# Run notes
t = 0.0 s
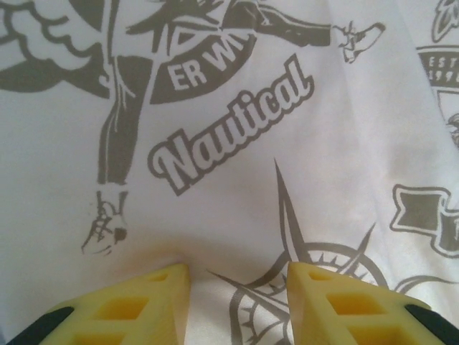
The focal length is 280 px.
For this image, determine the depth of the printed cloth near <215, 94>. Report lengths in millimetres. 96 millimetres
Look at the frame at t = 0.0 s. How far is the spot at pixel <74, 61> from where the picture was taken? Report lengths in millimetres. 84 millimetres
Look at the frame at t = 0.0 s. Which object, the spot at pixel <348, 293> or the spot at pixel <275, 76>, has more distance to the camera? The spot at pixel <275, 76>
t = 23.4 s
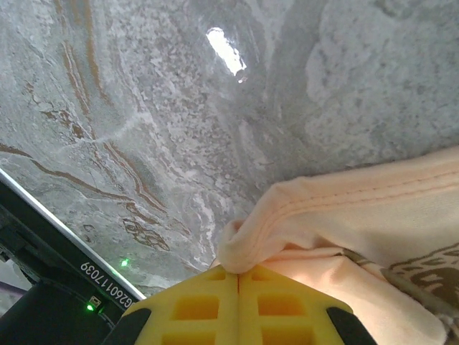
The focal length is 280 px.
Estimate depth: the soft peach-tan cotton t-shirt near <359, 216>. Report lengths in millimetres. 78 millimetres
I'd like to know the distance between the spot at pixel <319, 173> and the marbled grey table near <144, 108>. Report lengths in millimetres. 56 millimetres
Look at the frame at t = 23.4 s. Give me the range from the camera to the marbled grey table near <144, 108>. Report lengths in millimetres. 87 millimetres
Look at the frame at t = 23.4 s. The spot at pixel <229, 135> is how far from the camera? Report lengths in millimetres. 82 millimetres
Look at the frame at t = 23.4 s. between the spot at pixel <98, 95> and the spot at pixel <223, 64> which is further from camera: The spot at pixel <98, 95>
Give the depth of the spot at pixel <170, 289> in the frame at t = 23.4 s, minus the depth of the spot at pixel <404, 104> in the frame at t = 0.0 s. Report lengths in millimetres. -46 millimetres
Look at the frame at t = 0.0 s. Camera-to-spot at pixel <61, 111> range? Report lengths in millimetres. 83 millimetres
